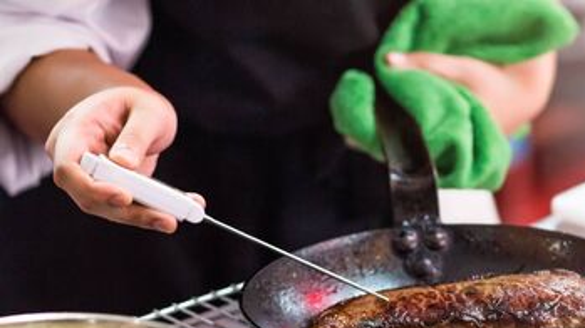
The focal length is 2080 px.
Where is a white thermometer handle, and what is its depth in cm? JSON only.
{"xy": [143, 188], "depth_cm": 119.3}
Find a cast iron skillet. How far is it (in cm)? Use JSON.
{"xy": [433, 261], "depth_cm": 143.0}
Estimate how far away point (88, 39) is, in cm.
153.7
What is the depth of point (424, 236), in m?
1.428
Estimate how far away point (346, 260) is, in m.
1.421
